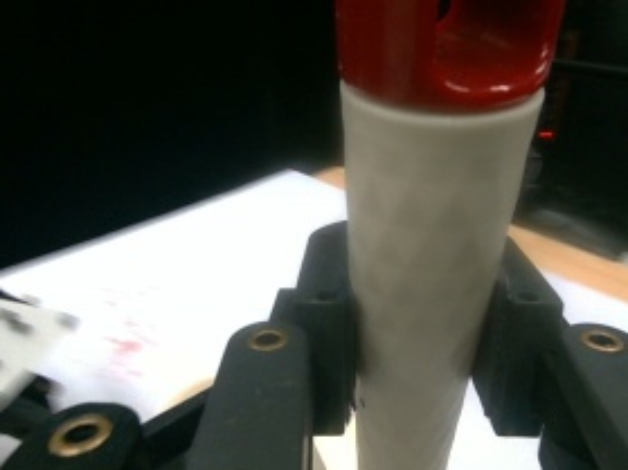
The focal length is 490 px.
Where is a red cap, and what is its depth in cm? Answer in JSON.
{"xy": [464, 61], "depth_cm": 5.5}
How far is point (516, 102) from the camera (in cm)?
5.7
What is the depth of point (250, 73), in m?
1.37
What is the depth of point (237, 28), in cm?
128.2
